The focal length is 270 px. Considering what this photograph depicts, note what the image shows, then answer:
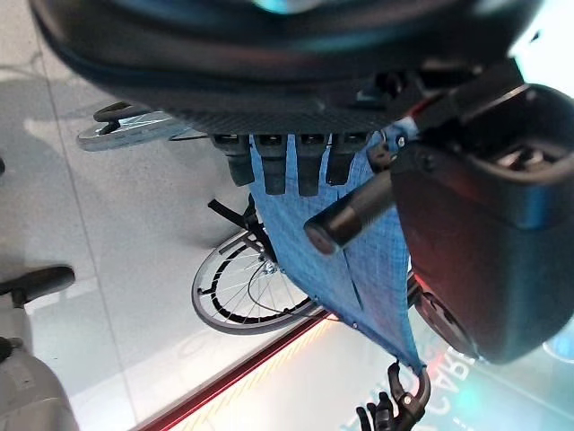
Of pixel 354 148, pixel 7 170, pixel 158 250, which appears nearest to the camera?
pixel 354 148

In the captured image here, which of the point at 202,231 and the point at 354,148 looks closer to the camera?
the point at 354,148

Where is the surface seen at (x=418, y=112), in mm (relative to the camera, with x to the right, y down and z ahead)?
(26, -24, 59)

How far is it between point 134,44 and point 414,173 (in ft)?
0.201

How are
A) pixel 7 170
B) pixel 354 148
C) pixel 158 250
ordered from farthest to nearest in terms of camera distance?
pixel 158 250 > pixel 7 170 > pixel 354 148

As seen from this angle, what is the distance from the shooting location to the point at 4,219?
1.759 ft

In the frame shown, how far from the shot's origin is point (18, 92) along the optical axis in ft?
1.627

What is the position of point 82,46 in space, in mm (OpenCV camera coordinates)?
(-34, -28, 43)

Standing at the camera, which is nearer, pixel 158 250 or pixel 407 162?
pixel 407 162

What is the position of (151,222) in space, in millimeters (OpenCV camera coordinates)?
(-408, 0, 743)

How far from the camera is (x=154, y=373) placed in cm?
88.8

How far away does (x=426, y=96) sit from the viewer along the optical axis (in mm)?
55

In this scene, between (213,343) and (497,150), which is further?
(213,343)

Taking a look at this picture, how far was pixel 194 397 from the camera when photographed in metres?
1.034

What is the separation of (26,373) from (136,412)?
675 mm

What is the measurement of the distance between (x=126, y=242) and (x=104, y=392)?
47.6 centimetres

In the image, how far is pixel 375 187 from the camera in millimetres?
165

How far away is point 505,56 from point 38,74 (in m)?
0.749

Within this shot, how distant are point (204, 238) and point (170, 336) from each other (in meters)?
0.344

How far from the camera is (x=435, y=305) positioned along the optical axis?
8.3 cm

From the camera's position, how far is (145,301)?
79.9 cm

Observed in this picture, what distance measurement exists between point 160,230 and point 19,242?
11.07 inches

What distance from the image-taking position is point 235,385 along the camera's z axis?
1262 mm
